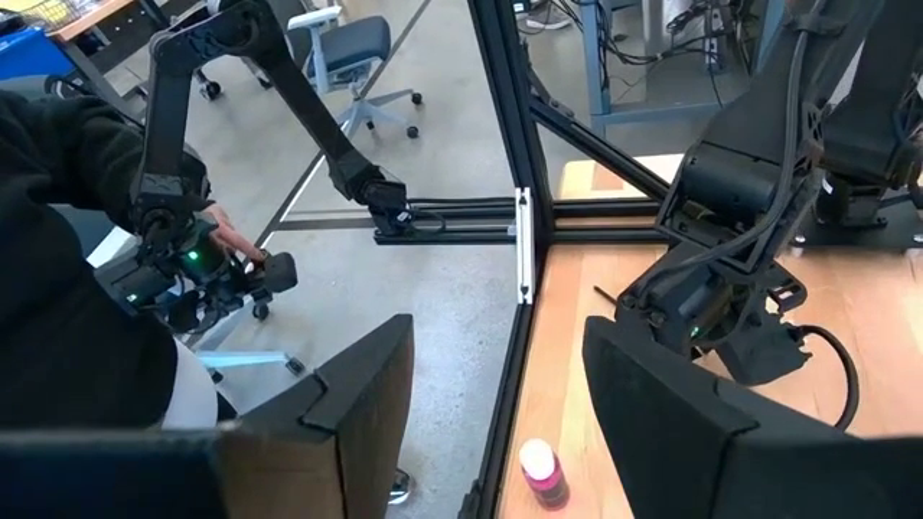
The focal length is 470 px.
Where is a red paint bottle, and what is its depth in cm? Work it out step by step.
Location: (540, 462)
Edges: (527, 480), (560, 468)
Span in pixels = sqrt((560 - 527)**2 + (480 - 468)**2) = 35 px
True span ~ 2.9 cm
Depth = focal length * true span / span in pixels = 470 * 2.9 / 35 = 38.9 cm
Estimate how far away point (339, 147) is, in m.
0.66
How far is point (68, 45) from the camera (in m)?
2.50
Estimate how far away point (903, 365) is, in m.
0.44
